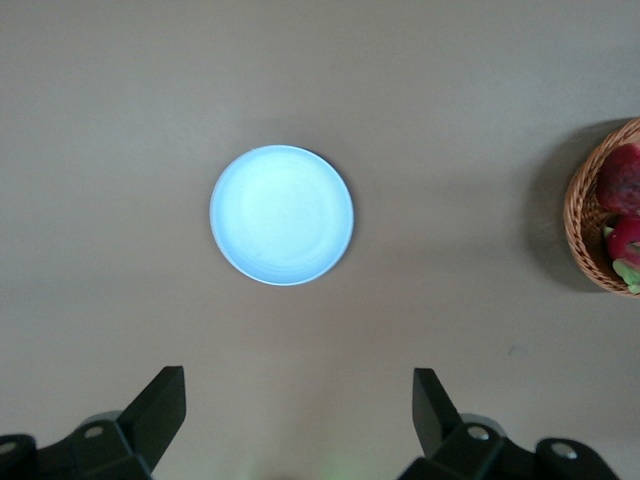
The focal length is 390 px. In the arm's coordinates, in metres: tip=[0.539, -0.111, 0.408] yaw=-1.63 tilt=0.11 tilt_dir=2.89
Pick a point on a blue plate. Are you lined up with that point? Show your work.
Blue plate: at (280, 215)
Going straight down, the gripper lands at: (321, 233)
Gap right in the picture ~ -0.059 m
Gap up in the picture ~ 0.028 m
Picture right, in the arm's axes = (cos(yaw), sin(yaw)) = (cos(-1.63), sin(-1.63)) = (-0.059, -0.998)
Picture up, in the arm's axes = (-sin(yaw), cos(yaw)) = (0.998, -0.059)
Move = gap right * picture right + gap up * picture up = -0.059 * (-0.059, -0.998) + 0.028 * (0.998, -0.059) = (0.031, 0.057) m
Goal = tip + move = (0.539, -0.111) + (0.031, 0.057) = (0.570, -0.054) m
Distance to move = sqrt(0.031**2 + 0.057**2) = 0.065 m
Lined up (within 0.02 m)? 0.065 >= 0.02, so no
